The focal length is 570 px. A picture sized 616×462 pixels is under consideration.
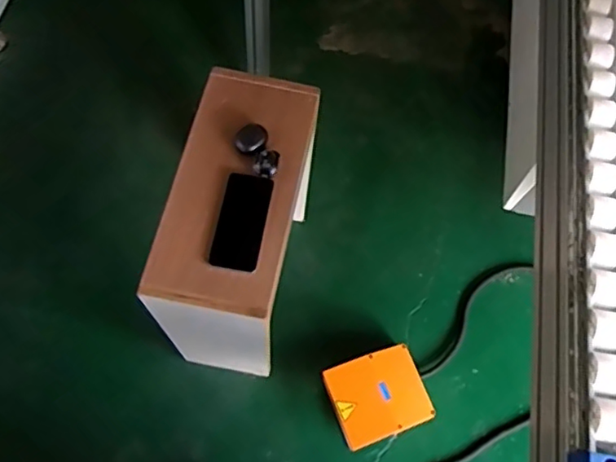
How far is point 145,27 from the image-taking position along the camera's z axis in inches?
63.23

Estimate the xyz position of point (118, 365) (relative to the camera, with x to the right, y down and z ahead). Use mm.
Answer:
(-423, 301, 1298)

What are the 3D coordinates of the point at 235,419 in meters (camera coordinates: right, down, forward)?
(-0.160, 0.418, 1.283)

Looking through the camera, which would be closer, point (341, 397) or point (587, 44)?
point (587, 44)

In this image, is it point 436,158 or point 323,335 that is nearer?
point 323,335

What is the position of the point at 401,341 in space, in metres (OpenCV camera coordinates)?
(0.220, 0.261, 1.344)

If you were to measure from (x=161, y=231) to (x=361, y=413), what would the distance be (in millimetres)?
587

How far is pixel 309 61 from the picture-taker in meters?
1.672

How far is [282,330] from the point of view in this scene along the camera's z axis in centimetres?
132.2

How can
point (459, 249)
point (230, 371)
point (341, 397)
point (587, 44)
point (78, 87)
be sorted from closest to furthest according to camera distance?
1. point (587, 44)
2. point (341, 397)
3. point (230, 371)
4. point (459, 249)
5. point (78, 87)

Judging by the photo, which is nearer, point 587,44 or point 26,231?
point 587,44

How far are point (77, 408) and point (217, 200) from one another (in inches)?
26.52

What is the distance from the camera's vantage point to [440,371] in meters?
1.324

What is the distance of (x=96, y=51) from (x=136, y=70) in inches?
4.50

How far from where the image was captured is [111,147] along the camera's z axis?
64.13 inches

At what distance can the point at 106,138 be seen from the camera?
5.367ft

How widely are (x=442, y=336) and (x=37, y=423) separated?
92.3cm

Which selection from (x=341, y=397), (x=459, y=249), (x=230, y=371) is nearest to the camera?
(x=341, y=397)

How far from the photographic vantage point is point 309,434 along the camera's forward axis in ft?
4.105

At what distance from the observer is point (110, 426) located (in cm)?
127.0

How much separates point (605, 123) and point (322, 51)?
47.82 inches

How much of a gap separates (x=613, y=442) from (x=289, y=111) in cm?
69.6

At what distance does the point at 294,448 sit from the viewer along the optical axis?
1243mm
